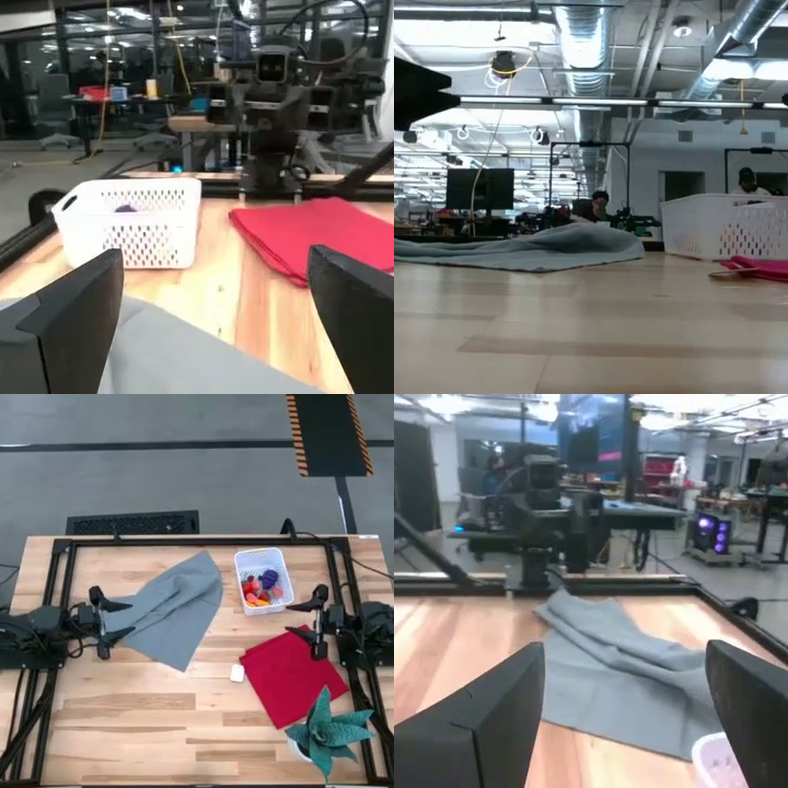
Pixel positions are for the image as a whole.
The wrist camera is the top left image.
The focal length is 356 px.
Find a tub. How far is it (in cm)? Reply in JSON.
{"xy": [133, 223], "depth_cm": 44.3}
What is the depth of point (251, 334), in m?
0.350
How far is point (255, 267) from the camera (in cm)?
47.0
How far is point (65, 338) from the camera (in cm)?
6.7
